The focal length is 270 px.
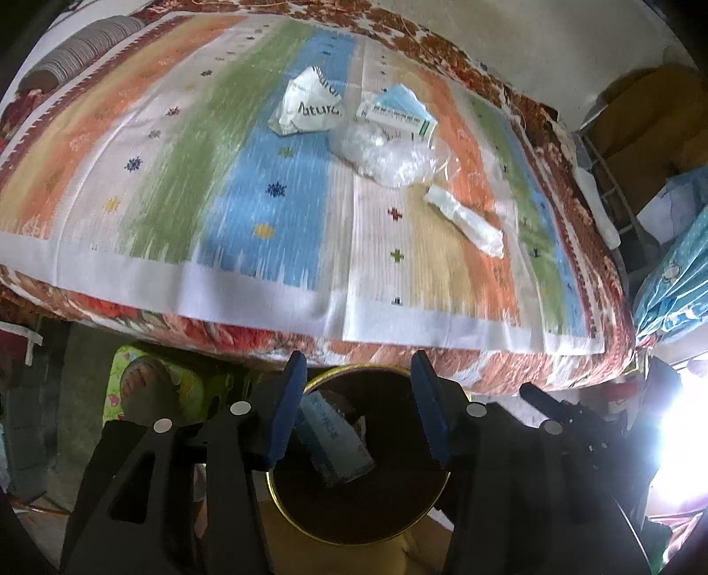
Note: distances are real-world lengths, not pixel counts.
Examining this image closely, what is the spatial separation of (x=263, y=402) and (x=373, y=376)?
0.297m

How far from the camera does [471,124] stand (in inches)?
22.73

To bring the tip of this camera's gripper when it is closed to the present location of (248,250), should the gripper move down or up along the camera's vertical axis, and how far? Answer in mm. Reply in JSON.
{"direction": "up", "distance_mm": 75}

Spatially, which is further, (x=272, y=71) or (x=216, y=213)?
(x=272, y=71)

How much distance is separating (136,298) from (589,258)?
40.24 inches

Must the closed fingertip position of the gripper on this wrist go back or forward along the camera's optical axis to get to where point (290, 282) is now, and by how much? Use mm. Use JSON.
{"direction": "forward", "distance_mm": 120}

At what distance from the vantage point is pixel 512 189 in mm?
519

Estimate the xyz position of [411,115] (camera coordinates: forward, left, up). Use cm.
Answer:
(28.2, -6.7, 22.0)

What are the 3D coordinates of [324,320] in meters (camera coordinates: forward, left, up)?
(0.255, 0.032, -0.027)

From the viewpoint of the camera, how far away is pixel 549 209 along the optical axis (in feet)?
1.945

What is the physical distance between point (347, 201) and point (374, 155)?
0.066m

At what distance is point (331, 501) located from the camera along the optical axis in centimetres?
32.2

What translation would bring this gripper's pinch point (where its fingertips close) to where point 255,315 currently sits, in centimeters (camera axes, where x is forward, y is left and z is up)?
(10.4, 9.3, 1.4)

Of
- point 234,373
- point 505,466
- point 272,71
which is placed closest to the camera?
point 505,466

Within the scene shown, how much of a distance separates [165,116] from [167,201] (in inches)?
6.53

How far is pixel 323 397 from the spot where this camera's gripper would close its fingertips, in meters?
0.429

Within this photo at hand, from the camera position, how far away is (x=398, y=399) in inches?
15.63

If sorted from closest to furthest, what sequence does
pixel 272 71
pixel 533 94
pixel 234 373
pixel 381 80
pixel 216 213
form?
1. pixel 216 213
2. pixel 272 71
3. pixel 381 80
4. pixel 234 373
5. pixel 533 94

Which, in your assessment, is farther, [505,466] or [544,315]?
[544,315]

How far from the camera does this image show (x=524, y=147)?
0.715 meters

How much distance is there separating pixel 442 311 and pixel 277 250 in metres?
0.195

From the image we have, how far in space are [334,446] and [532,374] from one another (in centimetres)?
38.2

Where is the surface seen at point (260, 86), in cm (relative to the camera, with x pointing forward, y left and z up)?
(32.8, 15.9, 33.6)

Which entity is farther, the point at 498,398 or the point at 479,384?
the point at 498,398

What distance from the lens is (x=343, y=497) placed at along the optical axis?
1.117ft

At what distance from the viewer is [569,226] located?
2.074 feet

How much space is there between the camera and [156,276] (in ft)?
0.668
